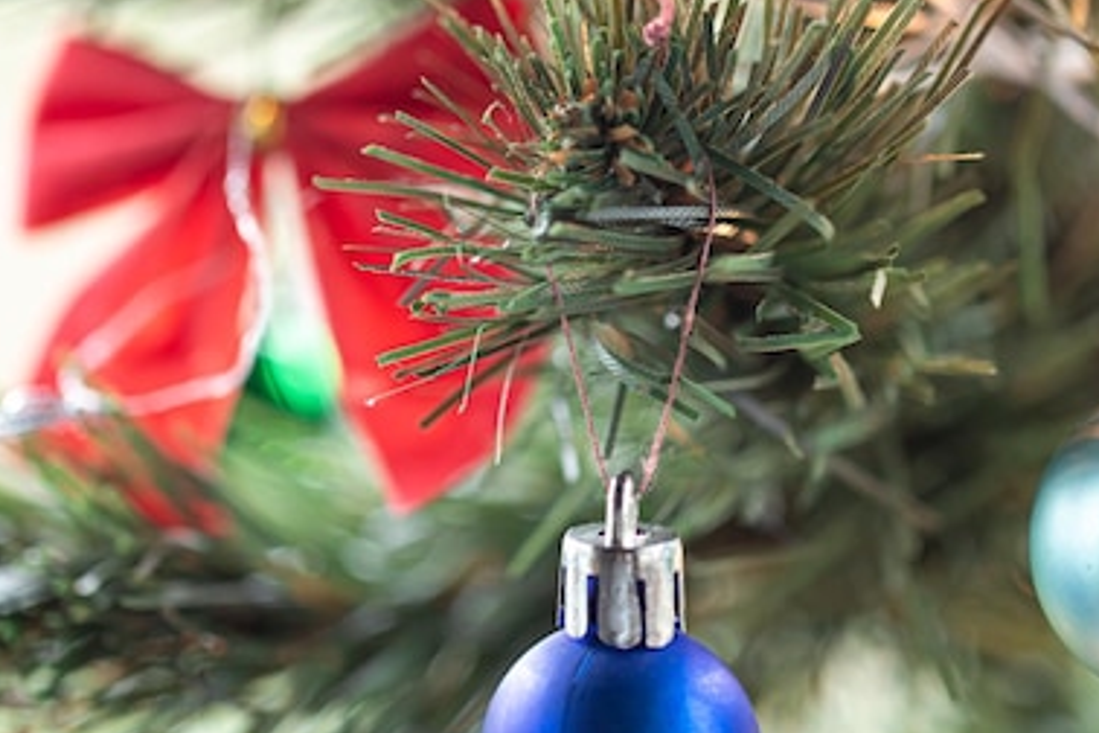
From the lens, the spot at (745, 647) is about 379 mm away.
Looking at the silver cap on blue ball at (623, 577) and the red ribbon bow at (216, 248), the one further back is the red ribbon bow.
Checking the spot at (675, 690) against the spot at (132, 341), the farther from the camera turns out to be the spot at (132, 341).
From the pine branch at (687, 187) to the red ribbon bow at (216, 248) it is 153 mm.
